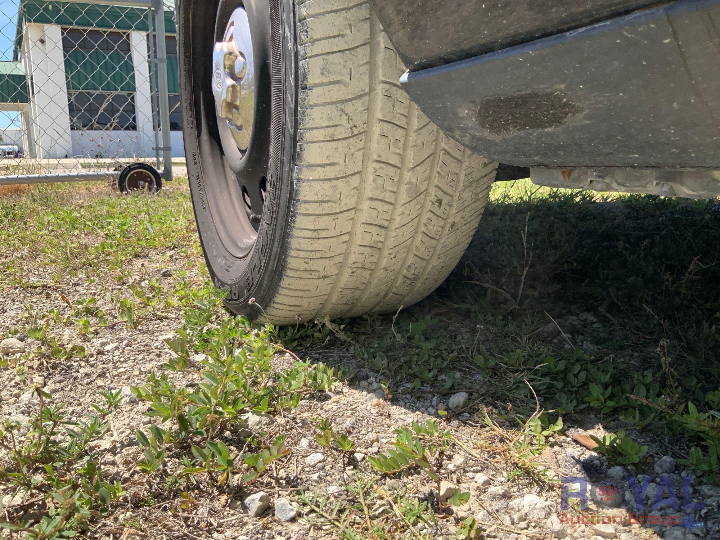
How far from the camera would you say pixel (586, 44) is?
[A] 30.1 cm [B] 64.9 cm
B
Say how far the chrome center cap seen at (235, 79) is from pixel (685, 125).
[A] 164.9 cm [B] 99.6 cm [C] 60.1 cm [D] 273.0 cm
C
Judging from the image, how far is pixel (605, 17) from pixel (634, 264)?
[A] 89.1 cm [B] 56.1 cm
B
Check if the chrome center cap seen at (235, 79) is closer to camera than pixel (685, 125).
[A] Yes [B] No
B
